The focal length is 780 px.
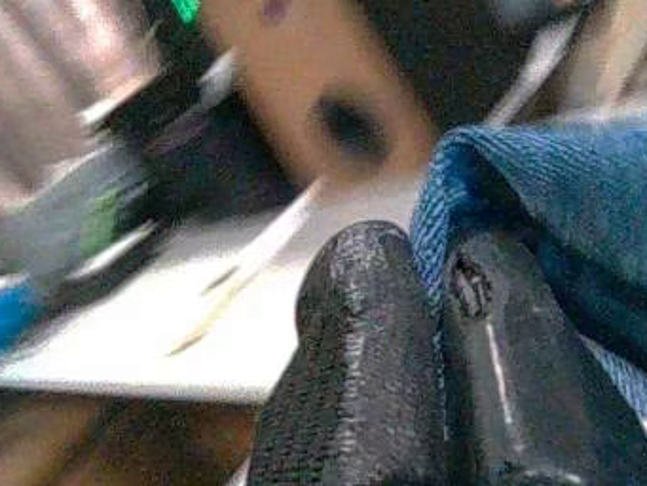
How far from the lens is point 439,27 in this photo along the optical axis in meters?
0.87

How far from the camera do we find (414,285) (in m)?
0.08

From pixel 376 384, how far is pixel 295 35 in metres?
0.90

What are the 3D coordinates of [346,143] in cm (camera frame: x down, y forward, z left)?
(-12.8, 98.0, -2.9)

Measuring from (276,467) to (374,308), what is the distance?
0.02m

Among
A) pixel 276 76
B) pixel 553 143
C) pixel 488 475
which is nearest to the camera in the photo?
pixel 488 475

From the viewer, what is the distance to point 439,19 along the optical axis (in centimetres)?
86.4

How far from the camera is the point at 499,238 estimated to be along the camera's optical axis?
0.265 feet

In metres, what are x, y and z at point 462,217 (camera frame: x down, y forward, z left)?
(-0.003, 0.090, -0.016)

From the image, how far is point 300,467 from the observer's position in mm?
61

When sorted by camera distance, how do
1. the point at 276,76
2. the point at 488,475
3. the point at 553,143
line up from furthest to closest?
the point at 276,76 > the point at 553,143 > the point at 488,475

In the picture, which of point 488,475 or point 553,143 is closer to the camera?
point 488,475

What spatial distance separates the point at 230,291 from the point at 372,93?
0.986 feet

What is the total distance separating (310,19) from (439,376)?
0.87 metres

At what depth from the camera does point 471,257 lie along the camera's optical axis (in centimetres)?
7.9

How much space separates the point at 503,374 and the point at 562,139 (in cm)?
3.5

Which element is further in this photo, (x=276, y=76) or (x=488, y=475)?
(x=276, y=76)

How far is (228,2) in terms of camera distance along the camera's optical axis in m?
0.95

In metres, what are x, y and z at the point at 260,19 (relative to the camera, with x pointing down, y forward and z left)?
(-0.274, 0.937, 0.077)

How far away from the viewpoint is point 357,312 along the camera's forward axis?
71 mm

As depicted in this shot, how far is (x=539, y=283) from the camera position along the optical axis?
0.08 meters

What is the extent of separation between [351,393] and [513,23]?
908 millimetres
